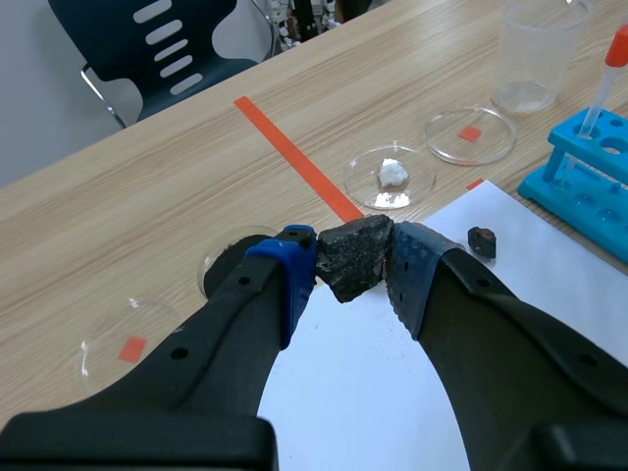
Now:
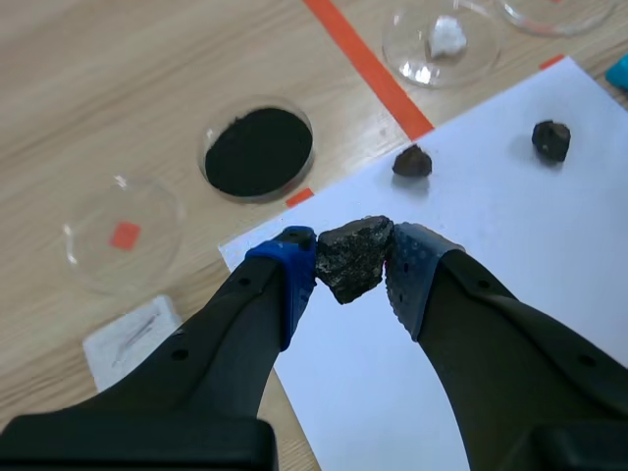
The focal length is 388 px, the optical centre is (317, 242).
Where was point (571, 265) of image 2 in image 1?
hidden
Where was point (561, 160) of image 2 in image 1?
[493, 257]
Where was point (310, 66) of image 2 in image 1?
[288, 201]
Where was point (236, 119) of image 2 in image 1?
[229, 245]
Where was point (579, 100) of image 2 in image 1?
[500, 210]
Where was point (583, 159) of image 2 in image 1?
[511, 254]
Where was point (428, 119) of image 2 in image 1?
hidden
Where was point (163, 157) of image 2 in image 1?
[169, 280]
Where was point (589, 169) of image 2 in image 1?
[516, 262]
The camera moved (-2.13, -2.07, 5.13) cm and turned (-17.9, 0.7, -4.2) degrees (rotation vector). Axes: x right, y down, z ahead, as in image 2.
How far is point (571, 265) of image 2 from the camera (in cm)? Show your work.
Same point in image 1: hidden, so can't triangulate
Depth by eye: about 23.8 cm
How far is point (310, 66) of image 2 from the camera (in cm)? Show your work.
Same point in image 1: (288, 201)
Lens distortion: small
With the camera's turn undone = (288, 201) rotated by (17.9, -0.7, 4.2) degrees = (289, 67)
Disparity in x = 289 - 310 = -21 px
Pixels from centre = 289 - 317 = -28 px
Depth = (focal length * move right - pixels from centre * move ahead) / disparity = (388 * (-2.13) - (-28) * 5.13) / (-21) = (-826.44 - (-143.64)) / (-21) = -682.8 / (-21) = 32.5 cm
